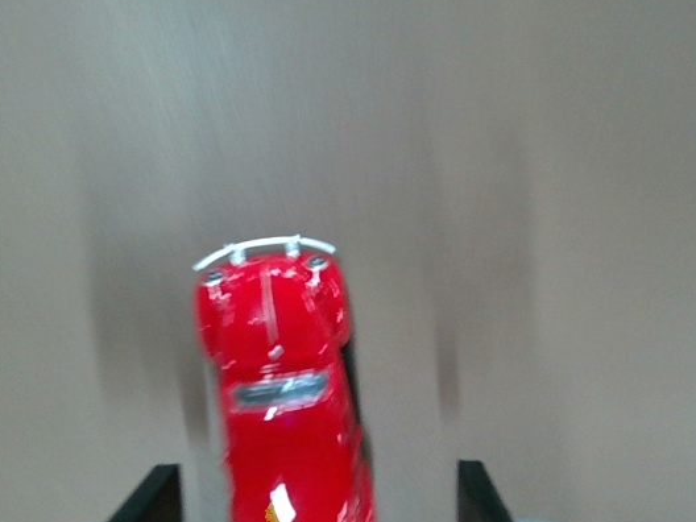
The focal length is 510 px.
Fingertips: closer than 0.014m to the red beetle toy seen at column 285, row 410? nope
